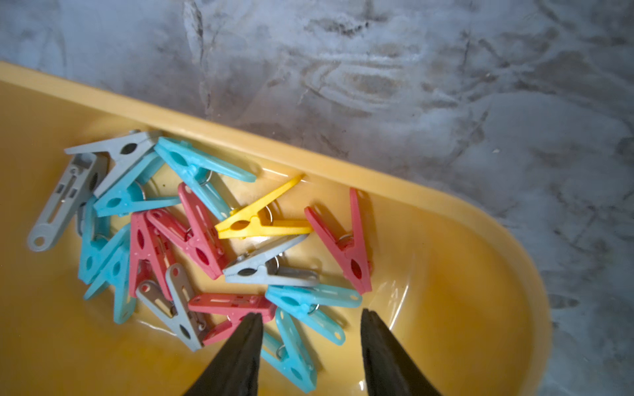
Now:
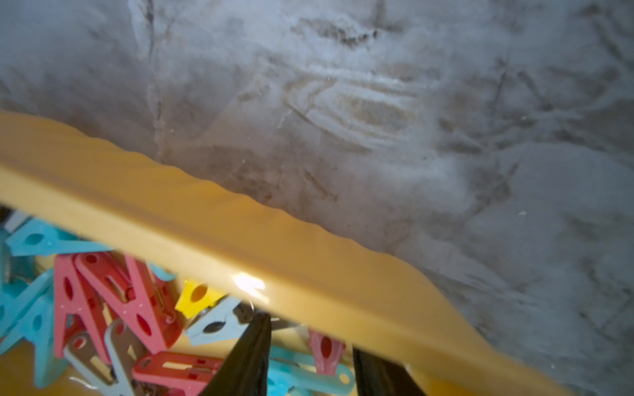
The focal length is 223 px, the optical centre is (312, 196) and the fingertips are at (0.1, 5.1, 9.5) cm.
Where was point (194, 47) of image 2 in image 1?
[233, 50]
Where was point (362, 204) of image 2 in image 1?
[367, 157]
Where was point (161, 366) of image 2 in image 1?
[210, 301]
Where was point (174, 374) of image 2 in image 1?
[220, 304]
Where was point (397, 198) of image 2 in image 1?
[394, 150]
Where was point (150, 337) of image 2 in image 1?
[207, 265]
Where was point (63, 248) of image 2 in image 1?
[136, 208]
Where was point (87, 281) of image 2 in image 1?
[155, 230]
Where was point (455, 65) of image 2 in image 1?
[430, 41]
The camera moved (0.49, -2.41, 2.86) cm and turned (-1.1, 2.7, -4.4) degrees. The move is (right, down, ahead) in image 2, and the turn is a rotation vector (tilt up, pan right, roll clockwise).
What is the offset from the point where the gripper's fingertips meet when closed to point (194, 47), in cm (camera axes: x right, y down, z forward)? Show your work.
Same point in image 1: (233, 50)
Lens distortion: small
Corrected for the turn = (233, 50) rotated by (1.1, -2.7, 4.4) degrees = (232, 35)
Shift in x = 232 − 194 = 38 px
Pixels from centre = 232 − 312 = -80 px
Depth = (focal length × move right − pixels from centre × move ahead) / shift = (223 × 0.49 − (-80) × 2.86) / 38 = (109.27 − (-228.8)) / 38 = 338.07 / 38 = 8.9 cm
Right of the camera ≈ -4.7 cm
Down from the camera ≈ -5.6 cm
Offset = (right, down, depth) − fingertips = (-4.7, -5.6, 8.9) − (0.1, 5.1, 9.5) = (-4.8, -10.7, -0.6) cm
If I closed now, would that point be between the fingertips? no
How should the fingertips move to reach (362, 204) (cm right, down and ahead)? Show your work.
Same point in image 1: (367, 157)
Lens distortion: small, but non-square pixels can throw off triangulation
Depth by eye ≈ 9.9 cm
Right of the camera = (x − centre x) × depth / focal length = (362 − 312) × 9.9 / 223 = 2.2 cm
Down from the camera = (y − centre y) × depth / focal length = (204 − 196) × 9.9 / 223 = 0.4 cm
Offset = (right, down, depth) − fingertips = (2.2, 0.4, 9.9) − (0.1, 5.1, 9.5) = (2.1, -4.7, 0.4) cm
If I closed now, would that point be between the fingertips? no
